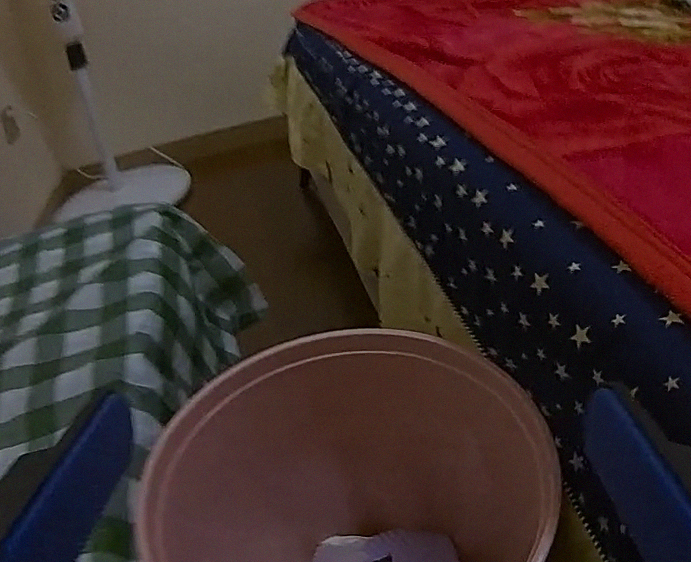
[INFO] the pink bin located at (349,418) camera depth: 42.8 centimeters
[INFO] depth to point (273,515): 44.0 centimeters
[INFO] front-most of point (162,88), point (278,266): Point (278,266)
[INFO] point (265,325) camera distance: 101.2 centimeters
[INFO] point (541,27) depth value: 55.5 centimeters
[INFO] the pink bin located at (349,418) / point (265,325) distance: 60.2 centimeters
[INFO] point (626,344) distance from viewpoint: 21.3 centimeters
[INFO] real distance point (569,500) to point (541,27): 49.7 centimeters
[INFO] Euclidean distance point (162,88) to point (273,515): 138.0 centimeters
